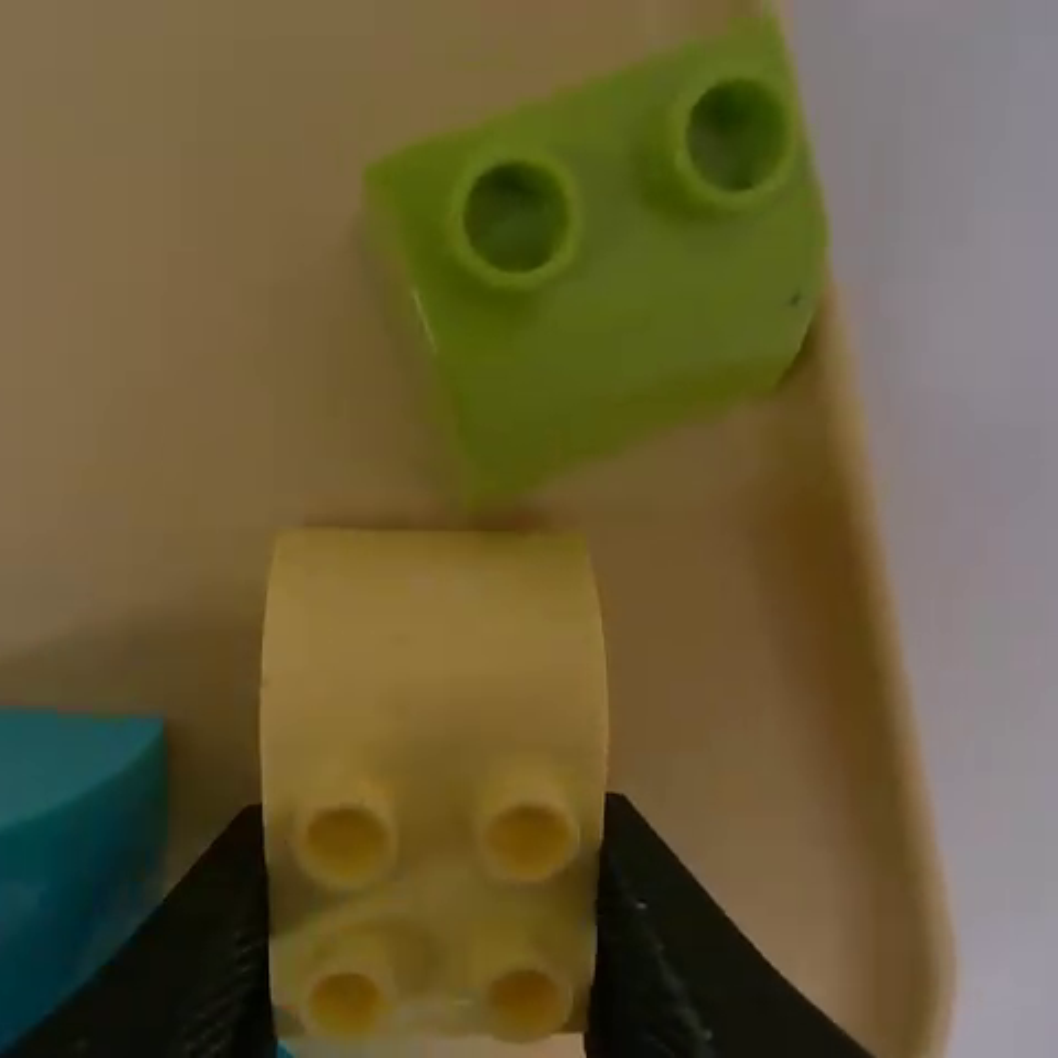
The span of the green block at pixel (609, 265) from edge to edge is 3.4 centimeters.
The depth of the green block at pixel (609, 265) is 6.7 centimeters.
